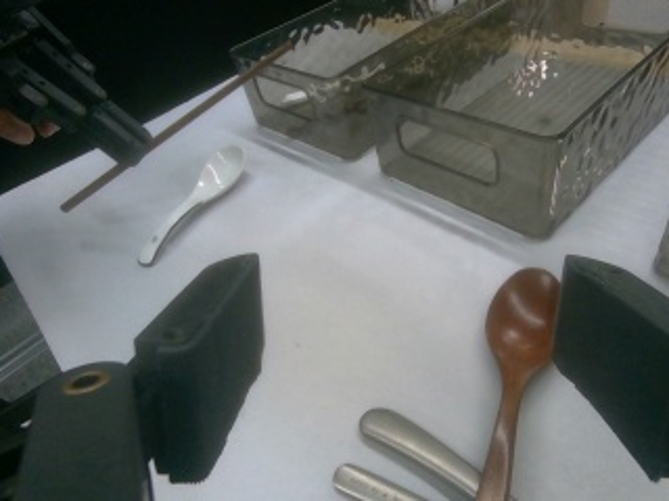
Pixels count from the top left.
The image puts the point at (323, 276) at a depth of 30.7 cm.
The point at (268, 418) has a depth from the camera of 24.2 cm.
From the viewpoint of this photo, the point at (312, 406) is 24.1 cm away.
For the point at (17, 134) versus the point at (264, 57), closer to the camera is the point at (17, 134).
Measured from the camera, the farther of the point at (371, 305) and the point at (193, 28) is the point at (193, 28).
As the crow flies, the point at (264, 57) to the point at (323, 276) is 25.5 cm.
